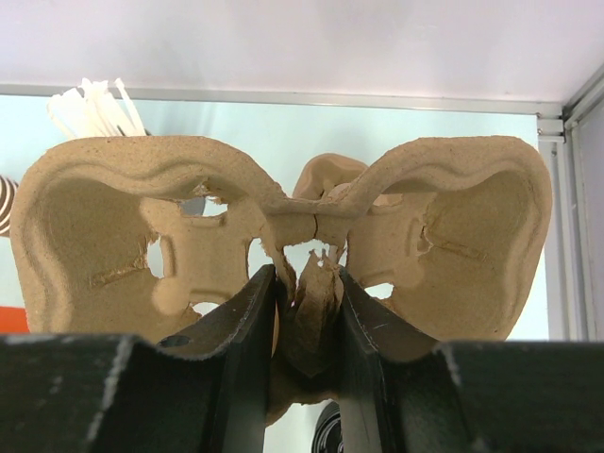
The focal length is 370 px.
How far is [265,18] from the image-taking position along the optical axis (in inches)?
19.42

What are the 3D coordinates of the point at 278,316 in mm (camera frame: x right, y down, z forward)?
(-10, 31, 132)

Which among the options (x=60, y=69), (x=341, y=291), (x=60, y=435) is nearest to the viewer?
(x=60, y=435)

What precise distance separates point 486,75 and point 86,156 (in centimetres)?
58.2

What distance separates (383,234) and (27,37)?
2.344 ft

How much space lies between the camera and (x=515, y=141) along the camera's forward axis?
123mm

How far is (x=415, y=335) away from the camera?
0.255ft

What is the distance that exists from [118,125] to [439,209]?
0.426m

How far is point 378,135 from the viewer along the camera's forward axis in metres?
0.584

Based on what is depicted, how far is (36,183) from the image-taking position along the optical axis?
0.120 m

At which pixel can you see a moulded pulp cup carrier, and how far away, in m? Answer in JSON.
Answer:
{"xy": [142, 226], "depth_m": 0.163}

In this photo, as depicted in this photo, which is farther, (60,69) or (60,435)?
(60,69)

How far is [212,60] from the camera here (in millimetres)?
587

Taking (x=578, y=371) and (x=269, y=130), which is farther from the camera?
(x=269, y=130)

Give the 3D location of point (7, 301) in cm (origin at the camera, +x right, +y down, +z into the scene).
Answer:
(-47.5, 11.5, 57.8)

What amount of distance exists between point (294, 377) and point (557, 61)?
1.912 feet

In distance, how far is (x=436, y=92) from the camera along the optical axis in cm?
59.1

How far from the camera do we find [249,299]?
0.335 ft
